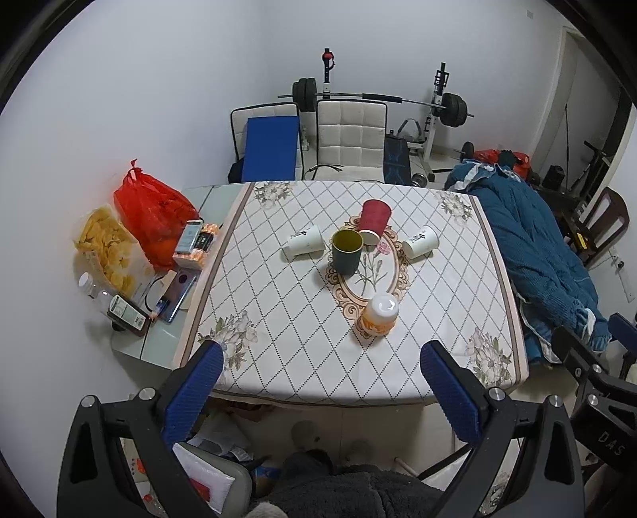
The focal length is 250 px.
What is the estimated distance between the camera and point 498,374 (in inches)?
17.12

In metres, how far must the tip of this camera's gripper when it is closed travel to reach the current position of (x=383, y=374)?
0.41

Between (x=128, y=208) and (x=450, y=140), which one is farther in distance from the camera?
(x=450, y=140)

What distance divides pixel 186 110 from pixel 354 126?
0.90m

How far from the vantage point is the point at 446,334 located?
510 millimetres

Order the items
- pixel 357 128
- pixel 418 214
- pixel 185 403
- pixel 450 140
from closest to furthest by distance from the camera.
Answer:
1. pixel 185 403
2. pixel 418 214
3. pixel 357 128
4. pixel 450 140

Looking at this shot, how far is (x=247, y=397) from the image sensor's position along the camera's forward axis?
1.600 ft

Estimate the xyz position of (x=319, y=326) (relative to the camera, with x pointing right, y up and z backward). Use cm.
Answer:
(-0.1, -12.5, -53.9)

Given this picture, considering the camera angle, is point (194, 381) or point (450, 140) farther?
point (450, 140)

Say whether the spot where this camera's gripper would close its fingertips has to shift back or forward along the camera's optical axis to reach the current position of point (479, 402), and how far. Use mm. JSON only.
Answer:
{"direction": "back", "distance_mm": 68}

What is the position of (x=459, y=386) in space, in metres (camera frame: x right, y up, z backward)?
(0.052, -0.043, -0.073)

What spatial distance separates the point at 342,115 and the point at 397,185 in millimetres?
680

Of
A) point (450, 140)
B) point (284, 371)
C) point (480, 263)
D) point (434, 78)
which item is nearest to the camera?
point (284, 371)

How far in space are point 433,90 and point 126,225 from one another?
2.52 metres

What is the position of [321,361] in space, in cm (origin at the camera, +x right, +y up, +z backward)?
(0.3, -19.3, -49.4)

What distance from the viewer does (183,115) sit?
0.74 m

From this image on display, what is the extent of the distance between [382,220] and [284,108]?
3.237ft

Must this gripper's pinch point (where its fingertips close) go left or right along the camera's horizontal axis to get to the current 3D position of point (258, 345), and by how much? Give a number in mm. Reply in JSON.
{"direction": "left", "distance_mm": 138}

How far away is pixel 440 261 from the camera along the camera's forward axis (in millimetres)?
623

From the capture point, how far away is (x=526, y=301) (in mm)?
967

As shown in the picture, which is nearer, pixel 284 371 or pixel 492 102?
pixel 284 371

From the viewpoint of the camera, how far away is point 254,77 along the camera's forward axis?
4.215ft

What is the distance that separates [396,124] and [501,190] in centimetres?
126.0

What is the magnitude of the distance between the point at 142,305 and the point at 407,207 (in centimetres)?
88.6

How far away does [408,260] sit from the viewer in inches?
24.84

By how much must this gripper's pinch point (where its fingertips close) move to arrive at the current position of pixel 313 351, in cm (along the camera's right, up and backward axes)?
(-1.3, -13.9, -37.7)

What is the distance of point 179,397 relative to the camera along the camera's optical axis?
0.07m
